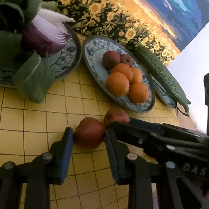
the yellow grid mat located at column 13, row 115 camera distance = 10.1 cm
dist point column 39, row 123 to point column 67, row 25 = 17.2 cm
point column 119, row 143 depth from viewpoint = 10.0 cm
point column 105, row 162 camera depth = 14.3 cm
